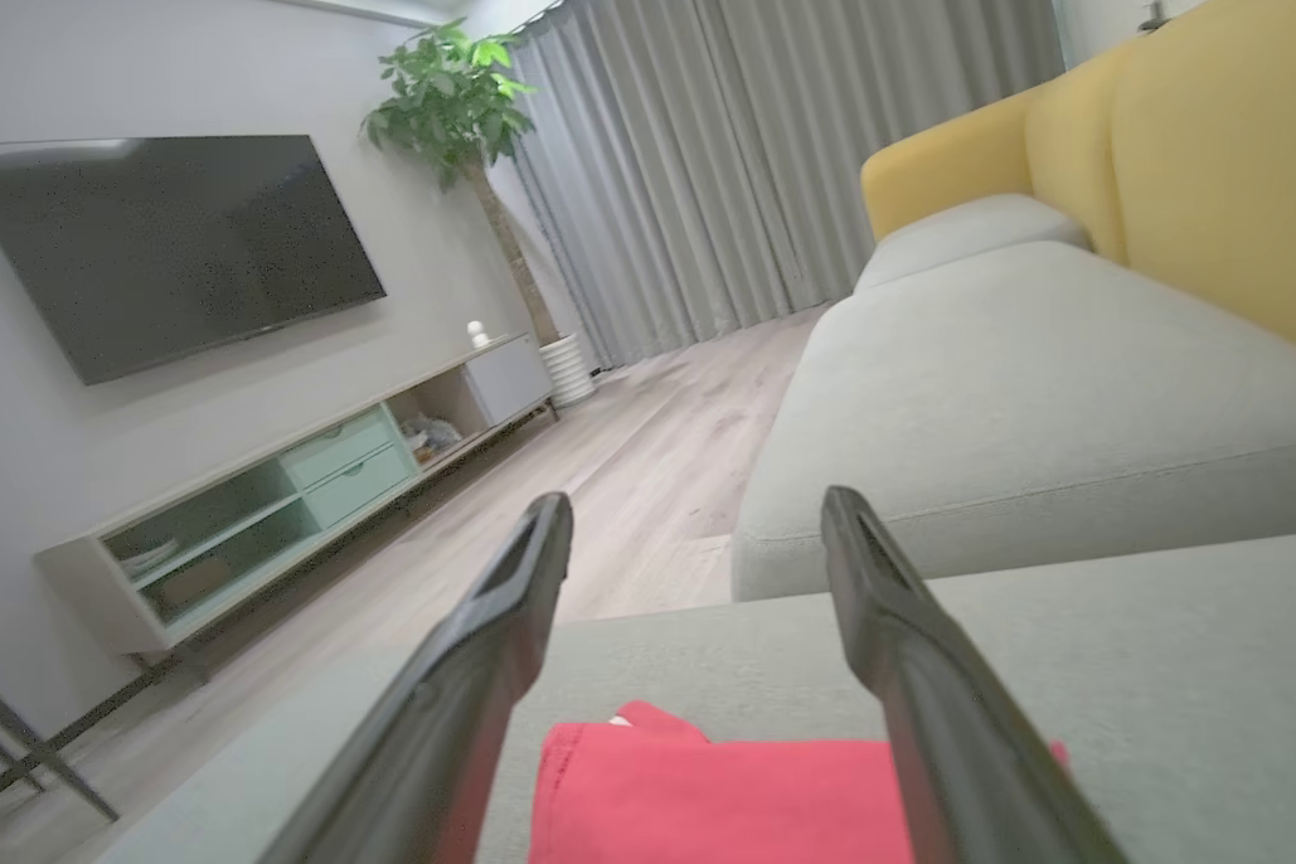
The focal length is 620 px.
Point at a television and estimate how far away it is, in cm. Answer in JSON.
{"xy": [174, 248], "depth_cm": 198.8}
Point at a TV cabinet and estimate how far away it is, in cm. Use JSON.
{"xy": [300, 485], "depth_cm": 200.9}
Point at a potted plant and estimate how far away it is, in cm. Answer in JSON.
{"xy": [451, 85], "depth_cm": 279.0}
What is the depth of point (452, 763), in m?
0.064
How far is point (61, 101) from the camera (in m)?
1.821
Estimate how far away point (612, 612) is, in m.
1.232
